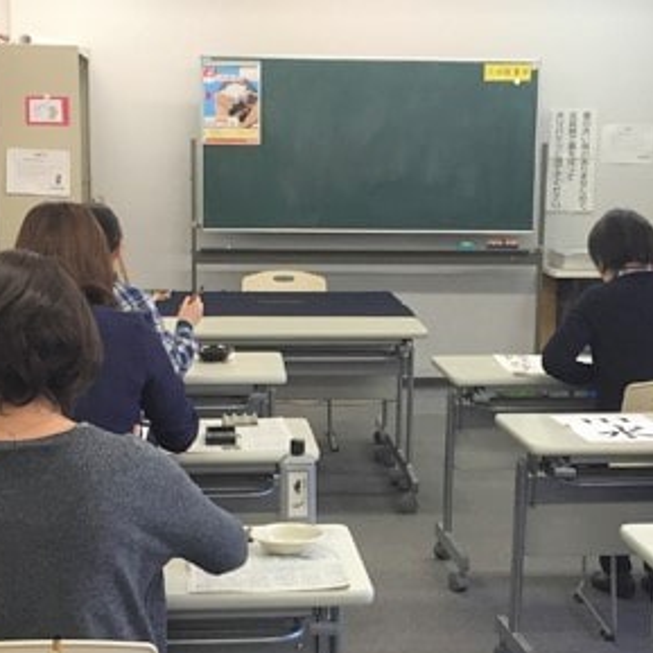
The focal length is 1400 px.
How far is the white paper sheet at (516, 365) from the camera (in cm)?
470.3
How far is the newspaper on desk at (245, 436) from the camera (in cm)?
361.9
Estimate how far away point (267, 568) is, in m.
2.448
